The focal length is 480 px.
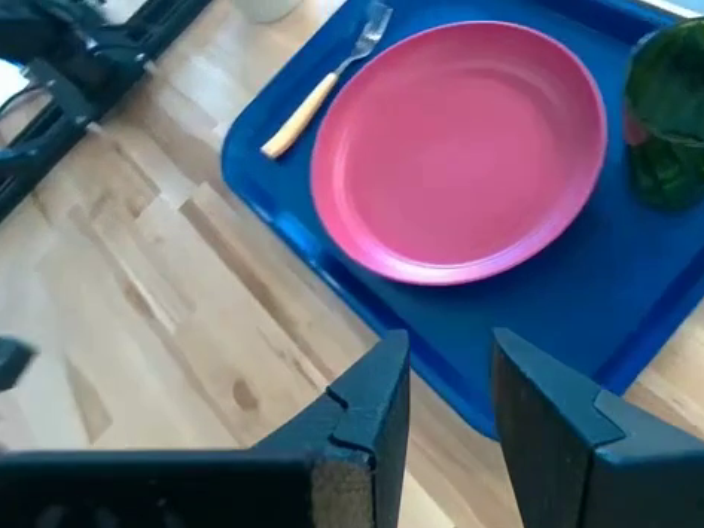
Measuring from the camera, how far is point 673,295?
1.043ft

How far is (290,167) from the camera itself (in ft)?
1.68

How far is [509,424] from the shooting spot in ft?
0.28

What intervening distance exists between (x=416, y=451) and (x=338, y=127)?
0.30 meters

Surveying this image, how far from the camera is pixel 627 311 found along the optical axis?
33.4cm

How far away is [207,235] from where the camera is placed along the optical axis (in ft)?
1.74

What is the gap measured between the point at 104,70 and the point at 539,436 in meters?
0.71

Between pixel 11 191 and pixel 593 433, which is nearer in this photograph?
pixel 593 433

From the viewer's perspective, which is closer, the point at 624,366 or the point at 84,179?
the point at 624,366

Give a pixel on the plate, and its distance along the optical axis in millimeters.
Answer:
(459,149), 426 millimeters

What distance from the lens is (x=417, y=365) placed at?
367 mm

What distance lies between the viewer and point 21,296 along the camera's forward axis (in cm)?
61.5

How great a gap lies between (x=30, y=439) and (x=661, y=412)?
0.59 meters

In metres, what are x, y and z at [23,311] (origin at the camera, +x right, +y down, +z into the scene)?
(-0.380, 0.056, 0.606)

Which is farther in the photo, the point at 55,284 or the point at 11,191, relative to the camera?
the point at 11,191

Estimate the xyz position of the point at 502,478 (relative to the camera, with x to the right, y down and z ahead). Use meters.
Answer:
(0.109, 0.155, 0.336)

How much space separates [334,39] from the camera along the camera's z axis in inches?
20.99

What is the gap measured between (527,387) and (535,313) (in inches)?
12.12
